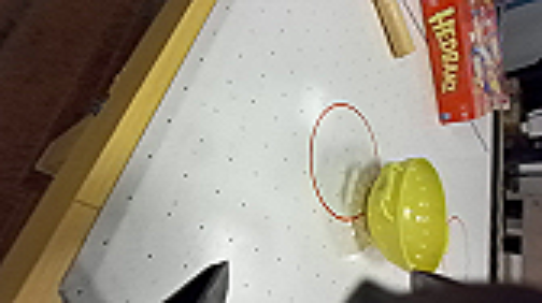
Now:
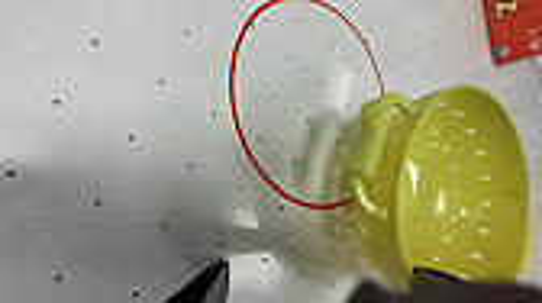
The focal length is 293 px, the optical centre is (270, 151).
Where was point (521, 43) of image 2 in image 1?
[457, 112]
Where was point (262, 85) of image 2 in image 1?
[323, 155]
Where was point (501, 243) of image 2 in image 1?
[440, 239]
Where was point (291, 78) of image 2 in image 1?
[335, 150]
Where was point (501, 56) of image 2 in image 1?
[446, 118]
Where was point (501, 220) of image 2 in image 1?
[440, 227]
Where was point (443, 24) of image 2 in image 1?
[410, 103]
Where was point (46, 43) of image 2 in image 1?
[252, 147]
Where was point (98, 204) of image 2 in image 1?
[266, 217]
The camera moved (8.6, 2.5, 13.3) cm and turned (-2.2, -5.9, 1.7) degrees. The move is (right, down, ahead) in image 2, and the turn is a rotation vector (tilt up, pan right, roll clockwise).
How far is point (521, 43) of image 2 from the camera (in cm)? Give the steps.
In image 1: (457, 112)
Lens distortion: small
Corrected for the turn = (457, 112) rotated by (2.2, 5.9, -1.7) degrees = (503, 91)
Disparity in y = 91 - 43 = 48 px
Pixels from centre = 91 - 151 = -60 px
Depth = (focal length * move down - pixels from centre * move ahead) / disparity = (293 * 2.5 - (-60) * 13.3) / 48 = (732.5 - (-798)) / 48 = 1530.5 / 48 = 31.9 cm
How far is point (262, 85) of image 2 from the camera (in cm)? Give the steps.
In image 1: (323, 155)
Lens distortion: small
Corrected for the turn = (323, 155) rotated by (2.2, 5.9, -1.7) degrees = (355, 142)
Disparity in x = 355 - 262 = 93 px
Pixels from centre = 355 - 270 = 85 px
Depth = (focal length * move right - pixels from centre * move ahead) / disparity = (293 * 8.6 - 85 * 13.3) / 93 = (2519.8 - 1130.5) / 93 = 1389.3 / 93 = 14.9 cm
